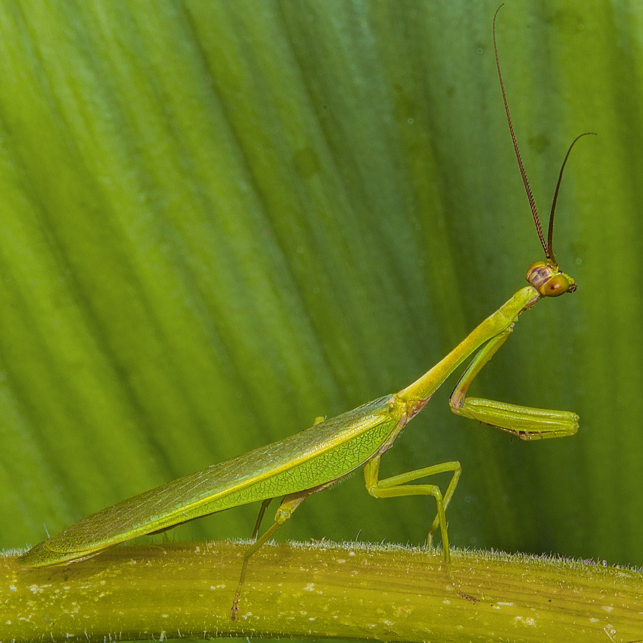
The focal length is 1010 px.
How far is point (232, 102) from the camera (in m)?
0.102
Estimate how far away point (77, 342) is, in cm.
10.1
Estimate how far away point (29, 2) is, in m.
0.096
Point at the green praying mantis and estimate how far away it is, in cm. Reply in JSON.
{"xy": [340, 437], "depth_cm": 10.1}
